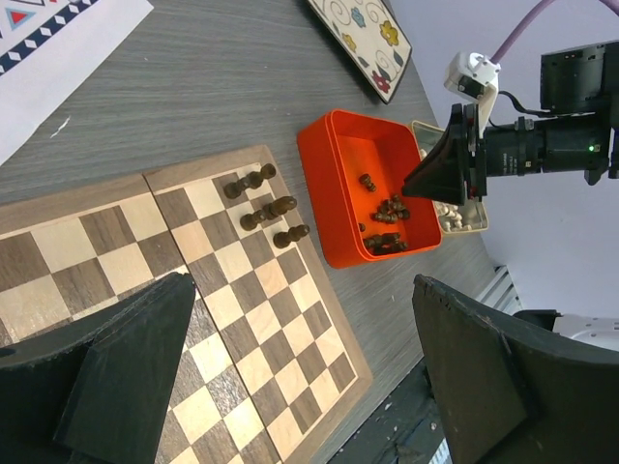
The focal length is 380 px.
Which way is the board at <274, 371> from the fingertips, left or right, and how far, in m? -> 0.028 meters left
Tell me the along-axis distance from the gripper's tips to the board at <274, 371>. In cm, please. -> approx. 4.0 centimeters
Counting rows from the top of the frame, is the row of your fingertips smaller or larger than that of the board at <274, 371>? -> smaller
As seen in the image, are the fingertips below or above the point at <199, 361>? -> above
